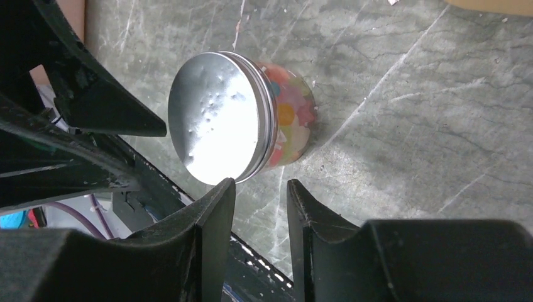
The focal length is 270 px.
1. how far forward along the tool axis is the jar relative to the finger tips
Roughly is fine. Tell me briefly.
About 31 millimetres, forward only.
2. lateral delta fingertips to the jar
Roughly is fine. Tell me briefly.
About 10 millimetres left.
